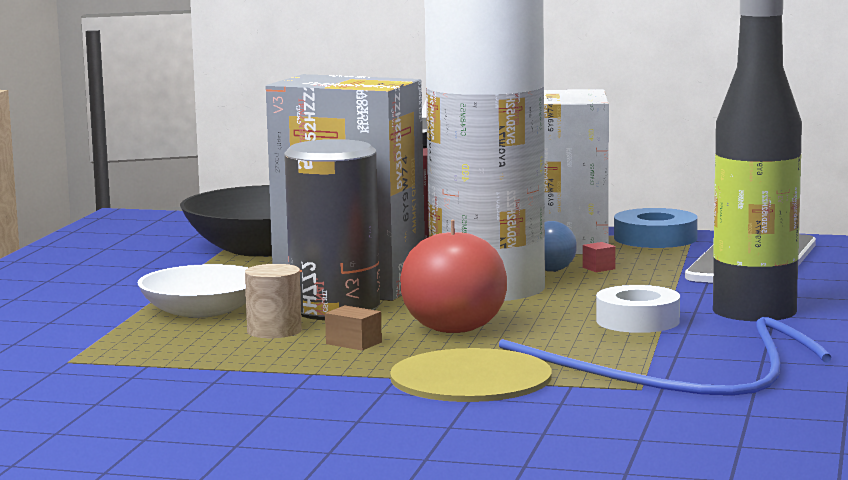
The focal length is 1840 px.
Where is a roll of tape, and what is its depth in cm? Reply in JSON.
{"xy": [638, 308], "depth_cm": 127.0}
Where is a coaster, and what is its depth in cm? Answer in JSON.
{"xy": [471, 375], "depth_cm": 117.1}
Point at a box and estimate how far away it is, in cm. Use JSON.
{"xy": [577, 162], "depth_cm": 148.5}
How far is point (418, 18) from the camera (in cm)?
189.2
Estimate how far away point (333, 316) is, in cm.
125.3
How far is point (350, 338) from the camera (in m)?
1.248
